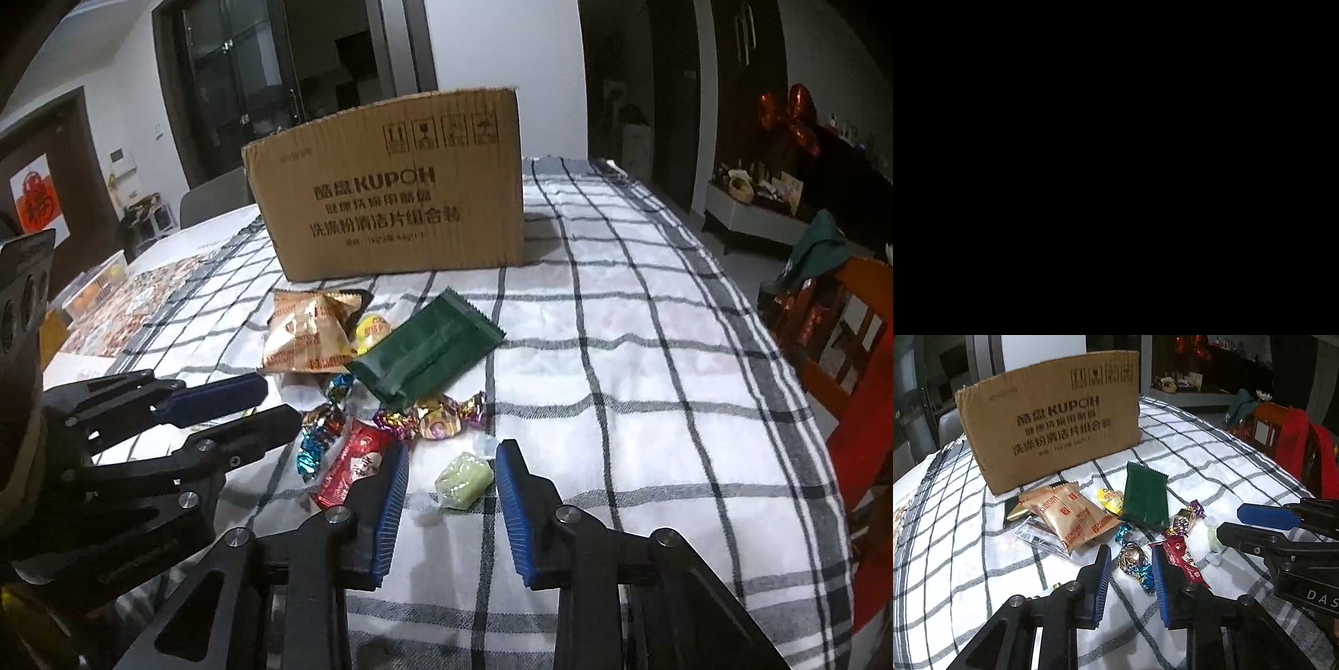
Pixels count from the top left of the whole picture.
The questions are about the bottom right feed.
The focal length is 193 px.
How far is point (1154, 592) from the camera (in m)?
0.137
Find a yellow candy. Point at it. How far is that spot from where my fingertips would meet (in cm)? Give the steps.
Where the fingertips would meet: at (1130, 551), depth: about 13.1 cm
Yellow candy: at (1111, 500), depth: about 18.9 cm
Ahead = object depth - fingertip depth = 18.9 - 13.1 = 5.8 cm
Right of the fingertips: about -1.8 cm
Down from the fingertips: about -3.6 cm
Distance = sqrt(ahead^2 + right^2 + down^2) = sqrt(5.8^2 + (-1.8)^2 + (-3.6)^2) = 7.1 cm
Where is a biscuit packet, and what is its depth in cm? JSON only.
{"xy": [1071, 514], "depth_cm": 15.1}
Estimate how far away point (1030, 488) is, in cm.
23.2
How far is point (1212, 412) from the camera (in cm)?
260.2
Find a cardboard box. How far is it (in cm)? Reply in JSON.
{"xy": [1052, 426], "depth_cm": 20.6}
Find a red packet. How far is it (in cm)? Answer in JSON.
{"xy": [1183, 559], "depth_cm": 14.0}
